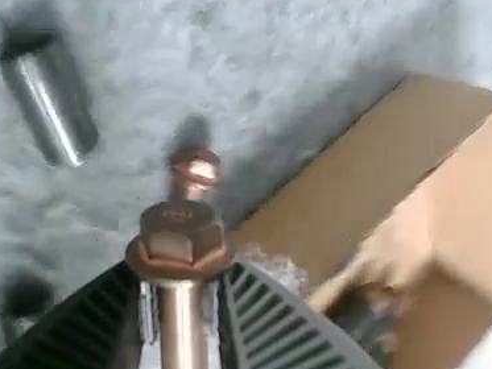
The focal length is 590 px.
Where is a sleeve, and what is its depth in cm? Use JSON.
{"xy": [48, 99], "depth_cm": 16.3}
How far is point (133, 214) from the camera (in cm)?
21.3
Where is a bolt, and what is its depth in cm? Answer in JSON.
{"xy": [180, 252], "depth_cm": 10.7}
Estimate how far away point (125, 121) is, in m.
0.198
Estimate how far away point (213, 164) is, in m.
0.210
